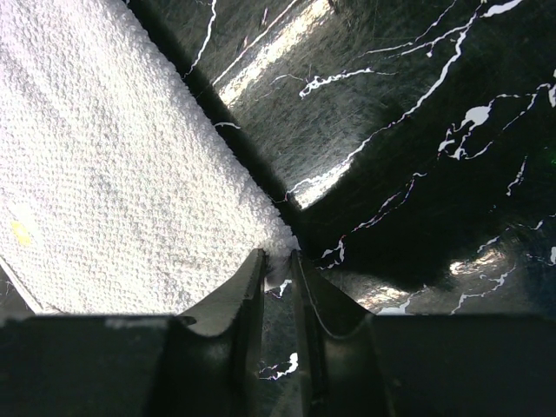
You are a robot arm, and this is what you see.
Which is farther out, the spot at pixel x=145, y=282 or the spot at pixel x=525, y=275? the spot at pixel x=145, y=282
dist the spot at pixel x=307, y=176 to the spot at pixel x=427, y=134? around 4.7 centimeters
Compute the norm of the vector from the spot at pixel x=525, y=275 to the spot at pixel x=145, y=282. around 17.4 centimeters
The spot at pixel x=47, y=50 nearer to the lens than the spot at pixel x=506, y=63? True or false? false
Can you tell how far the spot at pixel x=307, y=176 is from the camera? around 13.8 centimeters
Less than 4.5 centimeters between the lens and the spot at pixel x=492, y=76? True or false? false
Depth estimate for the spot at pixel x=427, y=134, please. around 11.4 centimeters
